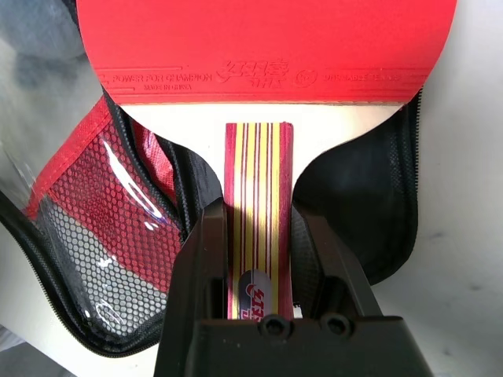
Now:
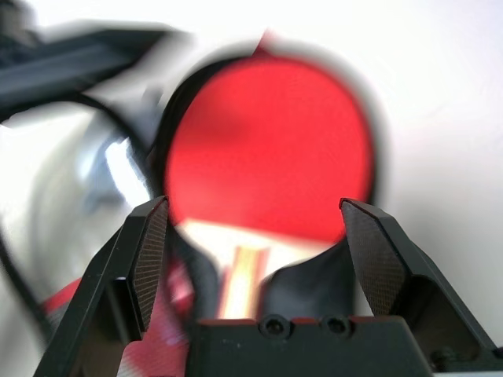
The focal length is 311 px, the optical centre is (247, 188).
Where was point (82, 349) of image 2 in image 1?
on the gripper
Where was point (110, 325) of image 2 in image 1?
on the gripper
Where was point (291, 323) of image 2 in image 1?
on the gripper
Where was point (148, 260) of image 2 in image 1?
on the gripper
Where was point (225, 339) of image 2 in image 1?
on the gripper
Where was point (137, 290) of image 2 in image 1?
on the gripper
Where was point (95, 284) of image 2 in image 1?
on the gripper
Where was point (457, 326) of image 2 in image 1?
on the gripper
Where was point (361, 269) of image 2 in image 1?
on the gripper
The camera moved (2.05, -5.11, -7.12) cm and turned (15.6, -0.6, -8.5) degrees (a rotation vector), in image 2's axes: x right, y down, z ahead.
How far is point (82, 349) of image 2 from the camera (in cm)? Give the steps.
Same point in image 1: it moves with the camera, so can't triangulate
Depth by eye ≈ 6.3 cm
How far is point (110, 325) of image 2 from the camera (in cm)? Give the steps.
Same point in image 1: it moves with the camera, so can't triangulate
Depth by eye ≈ 7.8 cm
